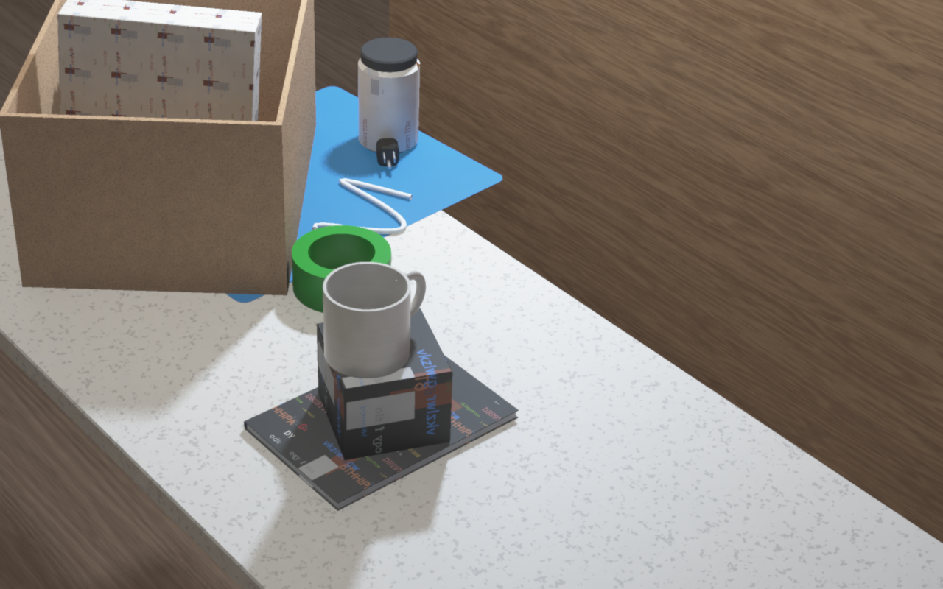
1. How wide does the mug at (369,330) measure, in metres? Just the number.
0.08
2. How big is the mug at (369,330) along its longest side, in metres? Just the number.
0.12
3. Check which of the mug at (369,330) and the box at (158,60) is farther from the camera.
box
